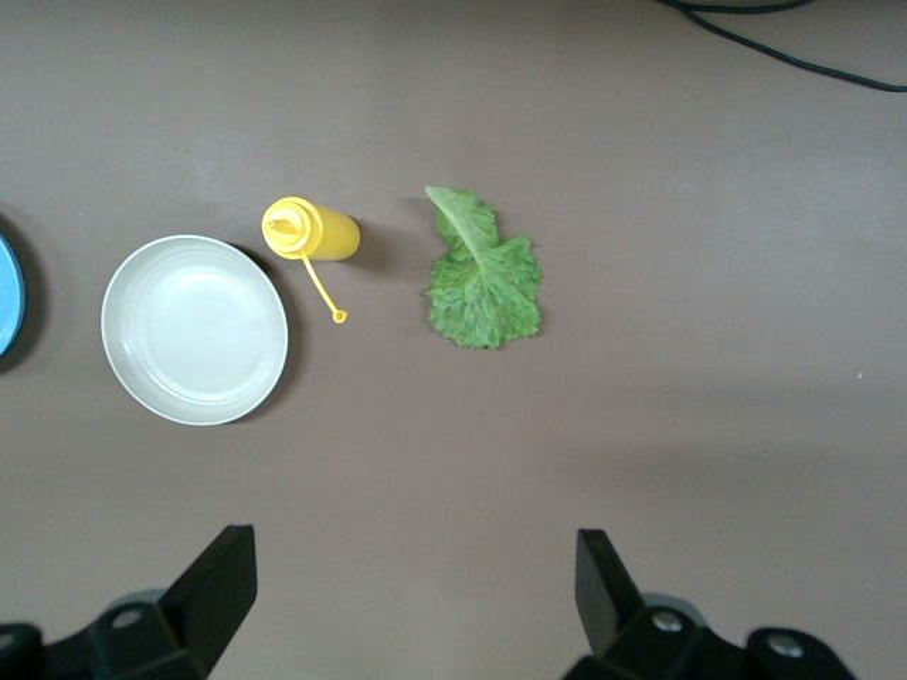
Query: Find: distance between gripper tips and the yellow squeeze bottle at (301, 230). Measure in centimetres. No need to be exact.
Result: 31 centimetres
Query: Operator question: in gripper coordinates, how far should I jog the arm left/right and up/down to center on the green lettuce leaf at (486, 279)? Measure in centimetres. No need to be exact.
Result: Right 4 centimetres, then up 8 centimetres
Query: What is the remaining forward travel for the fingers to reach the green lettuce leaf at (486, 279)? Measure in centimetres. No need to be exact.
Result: 38 centimetres
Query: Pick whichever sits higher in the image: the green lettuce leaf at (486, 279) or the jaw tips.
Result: The green lettuce leaf at (486, 279)
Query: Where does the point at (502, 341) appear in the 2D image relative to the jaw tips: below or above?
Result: Above
